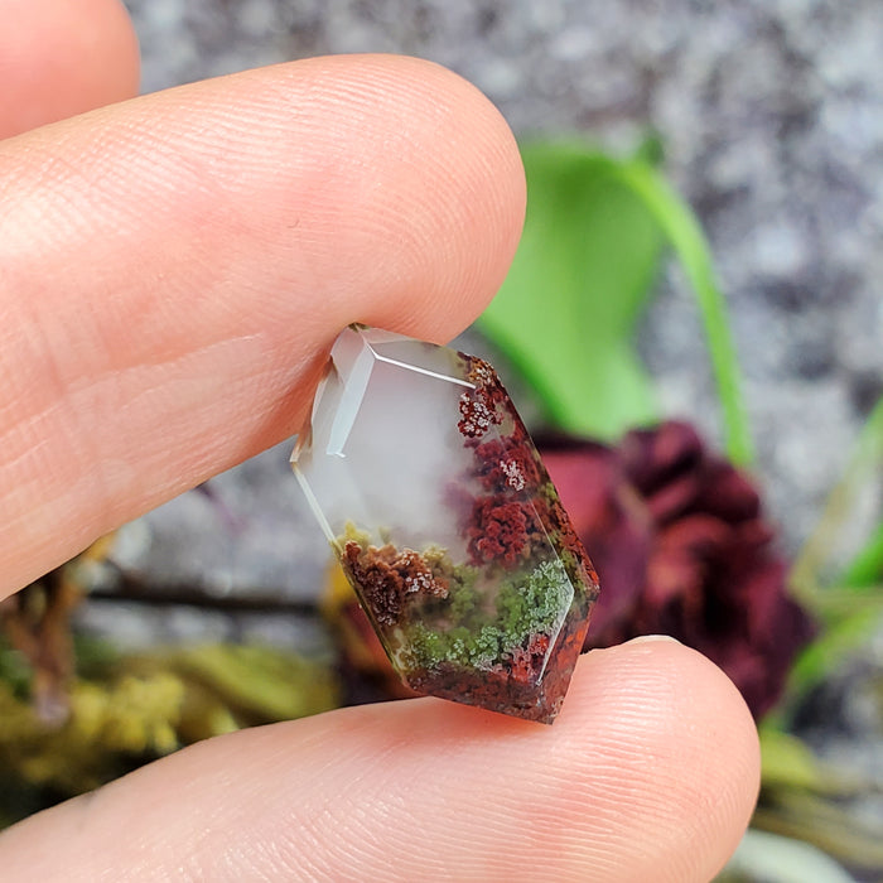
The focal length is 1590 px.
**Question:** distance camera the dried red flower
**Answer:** Roughly 12.2 cm.

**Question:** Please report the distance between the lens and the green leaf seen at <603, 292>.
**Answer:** Roughly 14.8 cm.

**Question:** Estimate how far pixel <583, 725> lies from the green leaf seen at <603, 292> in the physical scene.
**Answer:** Roughly 5.9 cm.

